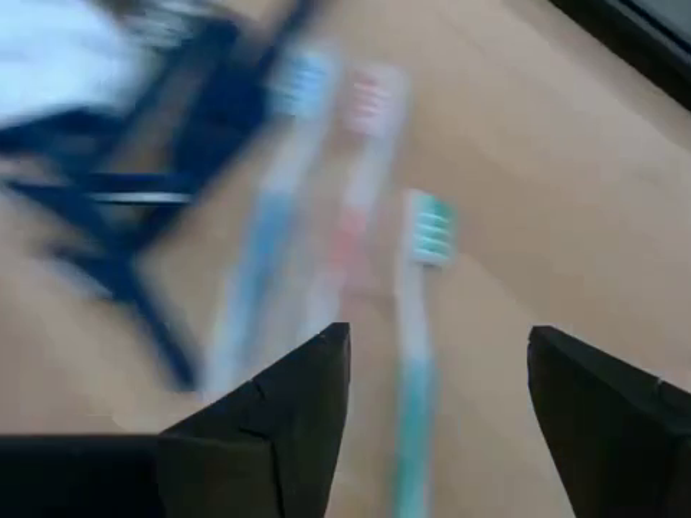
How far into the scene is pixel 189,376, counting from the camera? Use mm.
Approx. 171 millimetres.
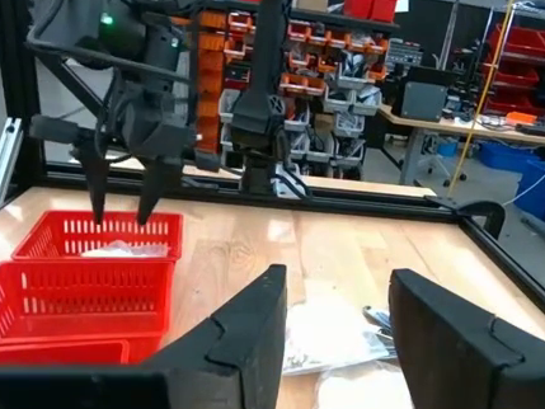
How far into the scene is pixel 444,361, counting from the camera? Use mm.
Approx. 72 millimetres.
